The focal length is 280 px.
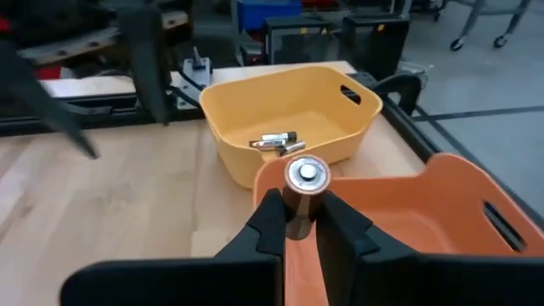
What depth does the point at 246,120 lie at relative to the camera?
400mm

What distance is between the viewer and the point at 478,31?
343.7 centimetres

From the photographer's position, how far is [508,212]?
21.5 centimetres

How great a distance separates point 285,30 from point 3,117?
1.828m

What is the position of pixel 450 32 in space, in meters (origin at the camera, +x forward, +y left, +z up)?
(3.424, -2.207, 1.524)

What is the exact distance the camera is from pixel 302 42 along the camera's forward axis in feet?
6.778

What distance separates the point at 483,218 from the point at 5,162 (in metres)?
0.540

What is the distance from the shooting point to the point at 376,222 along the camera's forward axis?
292 millimetres

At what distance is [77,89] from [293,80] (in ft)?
1.234

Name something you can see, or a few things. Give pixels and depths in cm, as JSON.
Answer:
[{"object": "dark battery", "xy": [303, 178], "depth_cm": 8.5}]

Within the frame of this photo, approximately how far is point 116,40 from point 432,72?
2.939 metres

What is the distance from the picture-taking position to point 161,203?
1.010 ft

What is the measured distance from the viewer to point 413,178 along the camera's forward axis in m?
0.275

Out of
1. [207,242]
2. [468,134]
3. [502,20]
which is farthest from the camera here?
[502,20]

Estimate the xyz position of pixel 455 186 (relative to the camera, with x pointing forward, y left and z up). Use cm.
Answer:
(26.4, -17.4, -3.1)

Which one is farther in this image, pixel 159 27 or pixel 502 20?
pixel 502 20

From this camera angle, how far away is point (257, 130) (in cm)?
40.8

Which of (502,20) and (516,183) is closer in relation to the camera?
(516,183)
